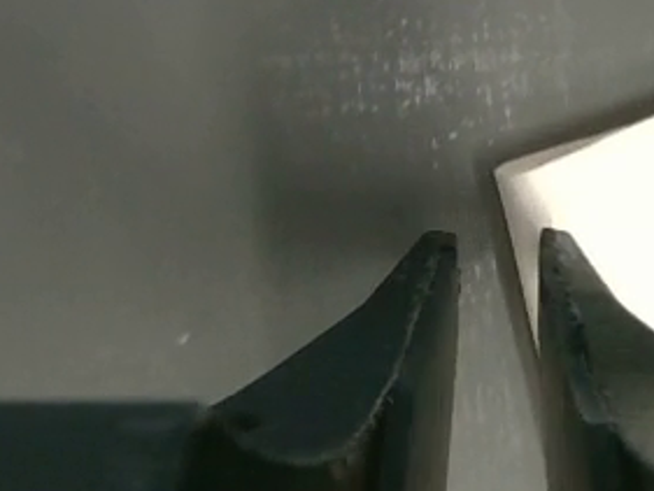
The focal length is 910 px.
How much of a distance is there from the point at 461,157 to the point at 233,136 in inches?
1.50

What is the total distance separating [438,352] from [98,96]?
60 millimetres

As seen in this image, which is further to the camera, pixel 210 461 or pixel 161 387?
pixel 161 387

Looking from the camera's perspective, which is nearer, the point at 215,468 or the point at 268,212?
the point at 215,468

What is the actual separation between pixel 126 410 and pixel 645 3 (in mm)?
141

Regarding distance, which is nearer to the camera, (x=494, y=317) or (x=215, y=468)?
(x=215, y=468)

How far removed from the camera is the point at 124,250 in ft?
0.467

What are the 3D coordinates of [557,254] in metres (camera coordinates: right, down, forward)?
(0.033, 0.001, 0.127)

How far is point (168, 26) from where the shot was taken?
135mm

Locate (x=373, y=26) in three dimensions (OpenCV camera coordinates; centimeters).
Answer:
(0.7, -3.5, 14.2)

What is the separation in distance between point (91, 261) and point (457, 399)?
0.067m

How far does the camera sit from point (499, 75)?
0.150 metres

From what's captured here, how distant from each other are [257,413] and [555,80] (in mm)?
95

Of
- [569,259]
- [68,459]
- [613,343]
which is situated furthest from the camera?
[569,259]

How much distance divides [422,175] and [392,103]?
0.013 m

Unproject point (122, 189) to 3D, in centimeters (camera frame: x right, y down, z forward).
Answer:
(-2.9, -0.9, 14.0)

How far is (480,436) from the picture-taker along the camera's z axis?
0.169 metres

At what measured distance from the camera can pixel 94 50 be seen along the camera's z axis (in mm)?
133

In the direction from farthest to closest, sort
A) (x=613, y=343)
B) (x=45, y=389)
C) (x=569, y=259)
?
(x=45, y=389), (x=569, y=259), (x=613, y=343)

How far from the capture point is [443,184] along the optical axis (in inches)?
6.01

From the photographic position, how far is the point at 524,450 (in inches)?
6.79

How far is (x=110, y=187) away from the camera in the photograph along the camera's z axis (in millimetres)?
139

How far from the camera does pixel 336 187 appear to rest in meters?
0.148
